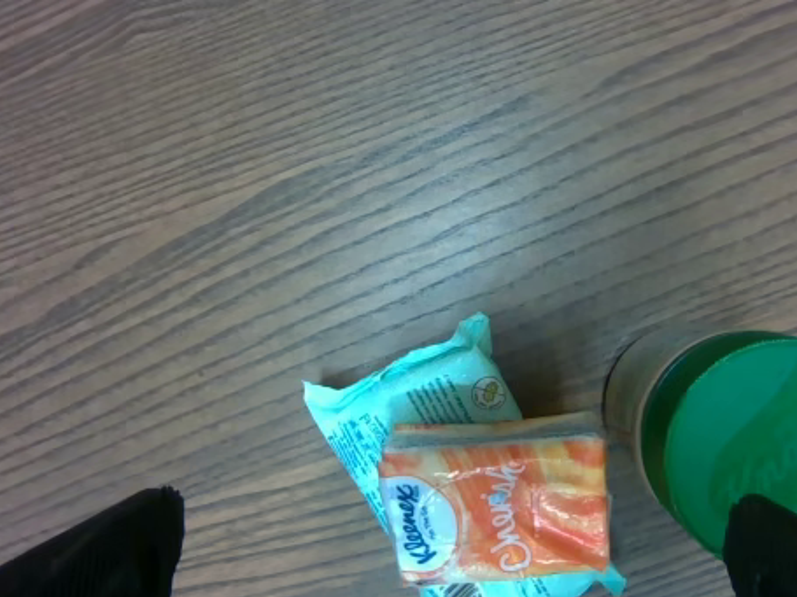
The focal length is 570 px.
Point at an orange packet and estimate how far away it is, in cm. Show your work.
Location: (491, 487)
Edge pixels: (386, 507), (605, 492)
Span in pixels = √((605 − 386)² + (507 − 492)²) = 220 px
True span ≈ 7.3 cm
Distance = focal length × true span ÷ span in pixels = 570 × 7.3 ÷ 220 = 18.9 cm
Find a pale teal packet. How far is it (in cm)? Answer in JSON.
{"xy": [440, 386], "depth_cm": 20.8}
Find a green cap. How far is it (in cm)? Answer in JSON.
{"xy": [787, 426], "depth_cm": 15.2}
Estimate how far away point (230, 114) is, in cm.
24.3
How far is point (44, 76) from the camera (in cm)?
24.8
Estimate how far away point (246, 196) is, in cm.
24.4
